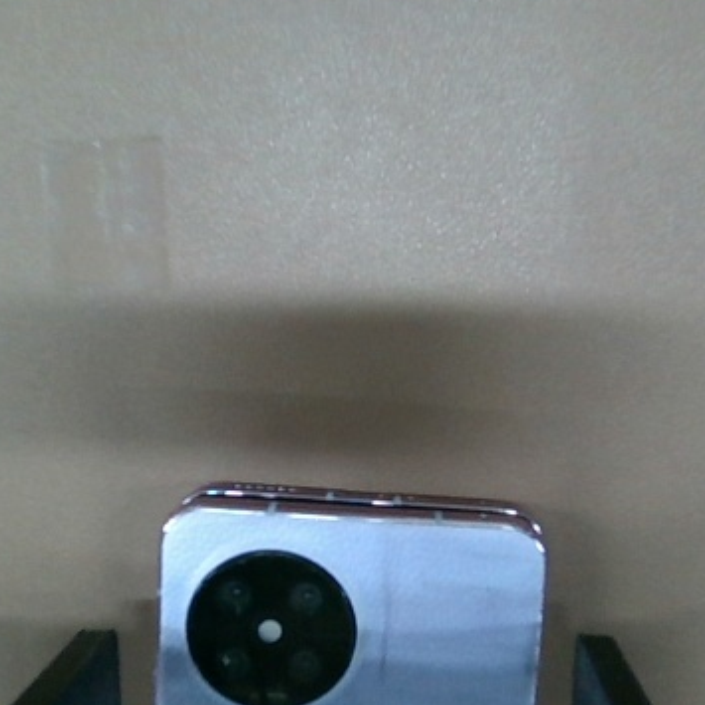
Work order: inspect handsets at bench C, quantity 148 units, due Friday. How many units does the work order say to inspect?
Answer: The work order says to inspect 148 units.
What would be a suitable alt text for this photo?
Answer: A pale bluish-silver foldable-looking phone with a round black camera module lies between two dark gripper tips on a beige surface.
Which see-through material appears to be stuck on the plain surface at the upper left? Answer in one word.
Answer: Tape
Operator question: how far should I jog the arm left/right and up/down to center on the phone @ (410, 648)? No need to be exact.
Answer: right by 13 mm, then up by 11 mm
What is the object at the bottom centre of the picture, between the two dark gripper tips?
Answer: It is a phone, seen from the back.
